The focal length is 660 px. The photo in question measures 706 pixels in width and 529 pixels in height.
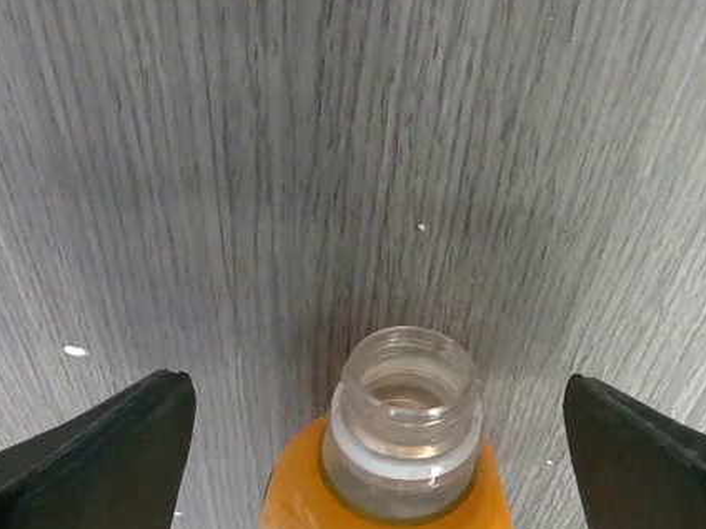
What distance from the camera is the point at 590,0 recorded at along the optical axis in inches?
4.15

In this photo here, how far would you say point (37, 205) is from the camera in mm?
141

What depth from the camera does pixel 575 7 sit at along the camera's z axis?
106 mm

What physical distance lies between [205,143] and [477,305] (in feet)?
0.225

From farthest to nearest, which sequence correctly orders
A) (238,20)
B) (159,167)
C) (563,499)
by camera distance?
(563,499)
(159,167)
(238,20)

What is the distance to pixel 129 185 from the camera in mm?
136

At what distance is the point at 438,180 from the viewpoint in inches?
5.09

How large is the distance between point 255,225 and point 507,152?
0.054 metres

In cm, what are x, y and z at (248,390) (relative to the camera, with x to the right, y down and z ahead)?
(-2.8, 3.4, 17.6)

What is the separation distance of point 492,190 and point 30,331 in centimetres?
11.9

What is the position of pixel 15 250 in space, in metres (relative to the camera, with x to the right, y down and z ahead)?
(-0.075, -0.003, 0.150)

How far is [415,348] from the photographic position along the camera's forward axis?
146 millimetres

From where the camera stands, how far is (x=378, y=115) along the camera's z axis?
0.122 meters

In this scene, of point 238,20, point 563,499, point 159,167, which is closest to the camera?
point 238,20

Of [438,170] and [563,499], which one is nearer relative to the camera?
[438,170]

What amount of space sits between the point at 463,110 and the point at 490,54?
1.1cm

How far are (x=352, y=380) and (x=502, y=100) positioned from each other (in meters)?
0.064

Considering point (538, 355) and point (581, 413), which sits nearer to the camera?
point (581, 413)

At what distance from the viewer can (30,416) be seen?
0.625 ft

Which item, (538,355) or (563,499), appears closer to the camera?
(538,355)

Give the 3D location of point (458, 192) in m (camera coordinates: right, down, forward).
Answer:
(0.021, -0.014, 0.131)

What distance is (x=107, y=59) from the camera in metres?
0.119

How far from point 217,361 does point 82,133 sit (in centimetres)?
6.6
